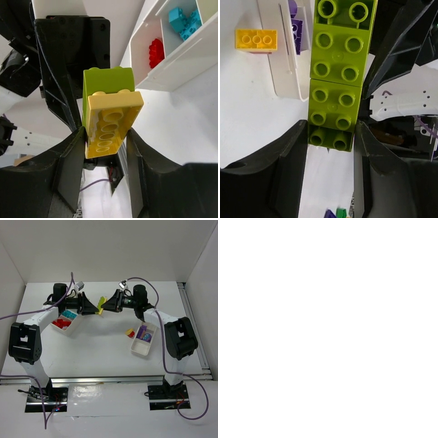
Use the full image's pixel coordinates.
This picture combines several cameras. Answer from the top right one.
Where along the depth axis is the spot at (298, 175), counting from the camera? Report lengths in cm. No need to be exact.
12 cm
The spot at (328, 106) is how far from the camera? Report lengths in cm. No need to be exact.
14 cm
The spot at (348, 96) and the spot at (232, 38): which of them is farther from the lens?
the spot at (232, 38)
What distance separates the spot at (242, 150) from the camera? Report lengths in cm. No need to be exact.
36 cm
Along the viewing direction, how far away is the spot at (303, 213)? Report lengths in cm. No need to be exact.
54 cm
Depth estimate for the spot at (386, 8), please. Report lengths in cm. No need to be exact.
18 cm
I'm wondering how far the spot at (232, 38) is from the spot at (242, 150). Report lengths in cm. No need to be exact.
18 cm
